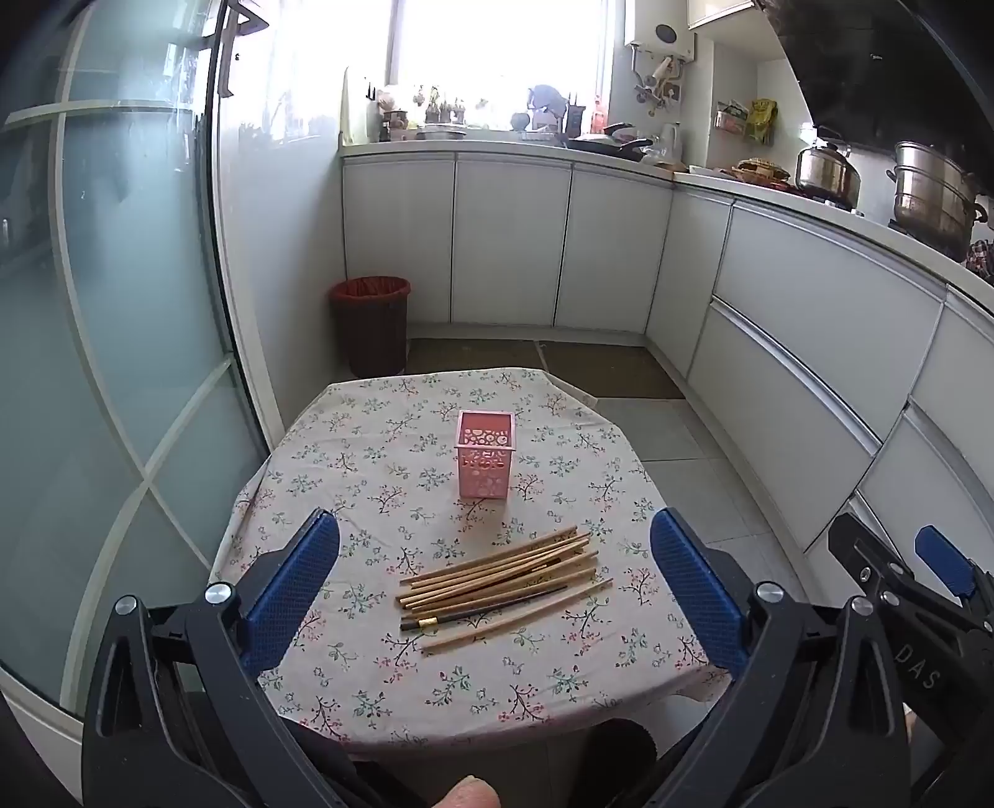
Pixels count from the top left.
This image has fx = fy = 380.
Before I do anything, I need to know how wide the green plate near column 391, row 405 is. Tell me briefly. I can't spot any green plate.
Find a pink perforated plastic holder and give the pixel. column 485, row 453
